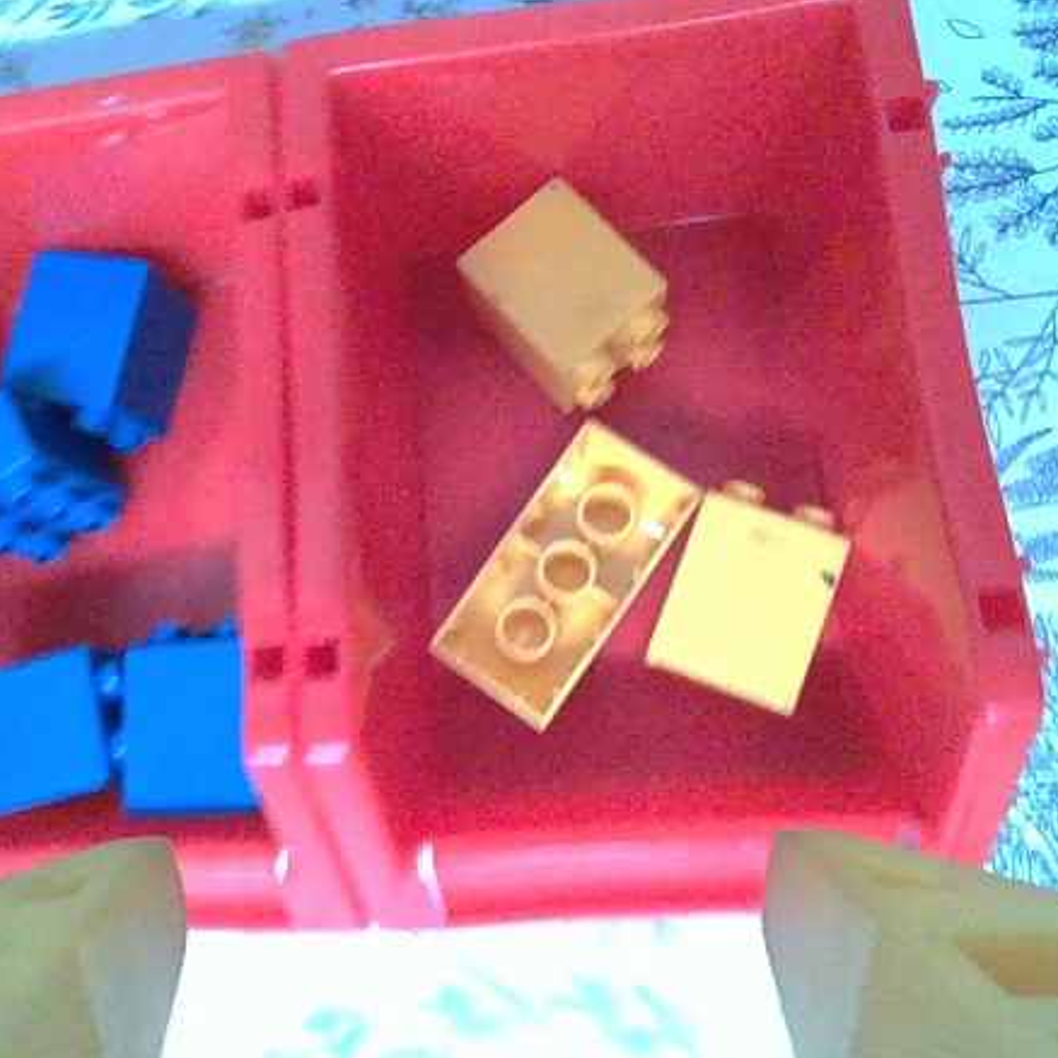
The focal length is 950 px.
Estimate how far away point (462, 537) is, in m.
0.241
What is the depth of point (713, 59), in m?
0.186
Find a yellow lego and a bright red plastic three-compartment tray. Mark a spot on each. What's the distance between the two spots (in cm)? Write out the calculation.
Yellow lego: pixel (561, 286), depth ~ 21.6 cm
Bright red plastic three-compartment tray: pixel (351, 455), depth ~ 17.4 cm
Gap in the image plane ~ 6.0 cm
Depth gap = 21.6 - 17.4 = 4.2 cm
Total distance = sqrt(gap in the image plane**2 + depth gap**2) = sqrt(6.0**2 + 4.2**2) = 7.3 cm
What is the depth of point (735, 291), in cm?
24.2
